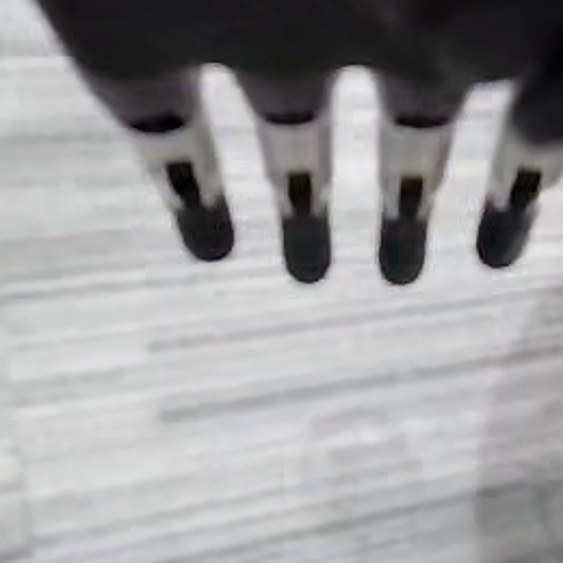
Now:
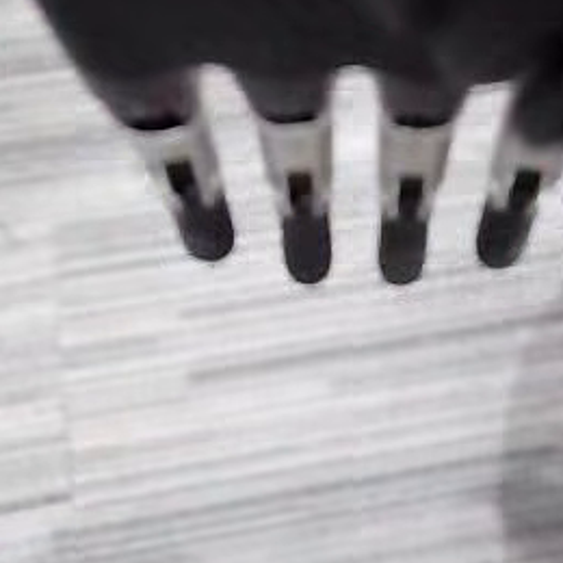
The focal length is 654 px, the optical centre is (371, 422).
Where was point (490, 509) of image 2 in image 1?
[469, 546]
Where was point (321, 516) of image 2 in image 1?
[307, 562]
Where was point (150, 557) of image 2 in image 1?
out of view
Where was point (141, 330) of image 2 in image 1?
[103, 364]
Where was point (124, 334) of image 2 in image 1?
[83, 369]
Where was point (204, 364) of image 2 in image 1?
[176, 403]
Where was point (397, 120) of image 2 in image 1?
on the gripper
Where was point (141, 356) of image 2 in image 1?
[104, 393]
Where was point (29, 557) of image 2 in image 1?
out of view
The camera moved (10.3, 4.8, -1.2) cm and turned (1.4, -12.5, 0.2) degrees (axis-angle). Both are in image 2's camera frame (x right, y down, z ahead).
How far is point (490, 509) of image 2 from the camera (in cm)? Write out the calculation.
Same point in image 1: (469, 546)
Lens distortion: small
With the camera's turn undone = (469, 546) rotated by (-1.4, 12.5, -0.2) degrees = (624, 570)
Disparity in x = 624 - 490 = 134 px
Pixels from centre = 624 - 371 = 253 px
Depth = (focal length * move right - pixels from centre * move ahead) / disparity = (654 * 10.3 - 253 * (-1.2)) / 134 = (6736.2 - (-303.6)) / 134 = 7039.8 / 134 = 52.5 cm
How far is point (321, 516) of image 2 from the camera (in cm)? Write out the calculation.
Same point in image 1: (307, 562)
Lens distortion: small
With the camera's turn undone = (307, 562) rotated by (-1.4, 12.5, -0.2) degrees = (451, 579)
Disparity in x = 451 - 321 = 130 px
Pixels from centre = 451 - 371 = 80 px
Depth = (focal length * move right - pixels from centre * move ahead) / disparity = (654 * 10.3 - 80 * (-1.2)) / 130 = (6736.2 - (-96)) / 130 = 6832.2 / 130 = 52.6 cm
